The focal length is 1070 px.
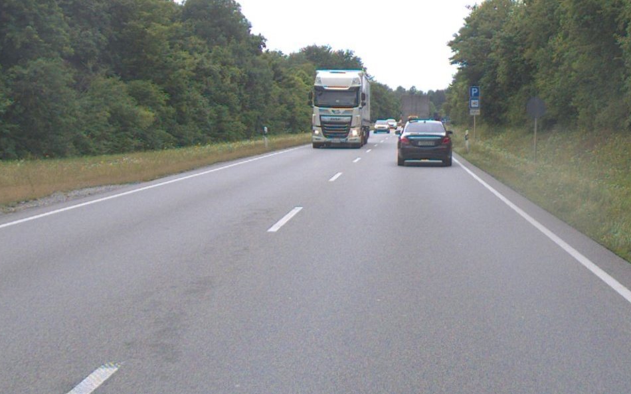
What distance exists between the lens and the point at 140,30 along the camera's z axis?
70.5 meters

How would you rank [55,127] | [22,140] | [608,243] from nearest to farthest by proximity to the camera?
[608,243], [22,140], [55,127]

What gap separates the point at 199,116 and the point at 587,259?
70.7m

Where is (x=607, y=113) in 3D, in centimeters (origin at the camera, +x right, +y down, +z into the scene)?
(997, -269, 3591)

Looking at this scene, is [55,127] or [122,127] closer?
[55,127]

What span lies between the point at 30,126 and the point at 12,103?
2483 mm

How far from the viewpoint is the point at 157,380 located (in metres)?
6.51

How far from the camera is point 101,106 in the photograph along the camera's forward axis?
61.0 metres

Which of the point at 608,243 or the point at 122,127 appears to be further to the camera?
the point at 122,127

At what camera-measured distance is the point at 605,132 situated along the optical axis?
38.6m

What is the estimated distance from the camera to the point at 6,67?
5230 centimetres

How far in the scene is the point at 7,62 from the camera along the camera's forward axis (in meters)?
53.0

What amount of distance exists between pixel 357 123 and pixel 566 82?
539 inches

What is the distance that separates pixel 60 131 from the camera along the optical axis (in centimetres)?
5550

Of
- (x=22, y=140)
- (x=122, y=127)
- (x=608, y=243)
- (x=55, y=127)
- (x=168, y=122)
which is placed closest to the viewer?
(x=608, y=243)

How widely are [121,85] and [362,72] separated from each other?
1581 centimetres

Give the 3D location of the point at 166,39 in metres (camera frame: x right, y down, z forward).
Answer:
(-9.82, -9.98, 71.98)

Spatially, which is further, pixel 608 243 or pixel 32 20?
pixel 32 20

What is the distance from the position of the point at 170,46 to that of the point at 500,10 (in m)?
24.1

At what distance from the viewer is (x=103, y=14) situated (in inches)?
2673

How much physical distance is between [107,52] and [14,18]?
17.3 metres

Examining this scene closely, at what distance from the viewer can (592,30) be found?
37.4 m

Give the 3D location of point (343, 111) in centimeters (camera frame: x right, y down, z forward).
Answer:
(149, -434, 5735)
